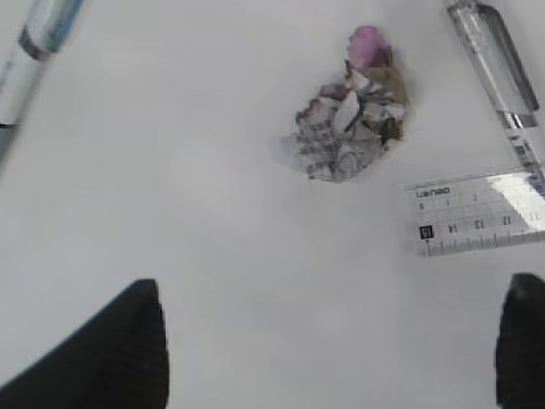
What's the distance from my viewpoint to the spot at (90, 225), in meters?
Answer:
0.290
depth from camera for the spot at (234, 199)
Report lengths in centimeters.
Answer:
27.2
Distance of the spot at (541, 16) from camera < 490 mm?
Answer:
Yes
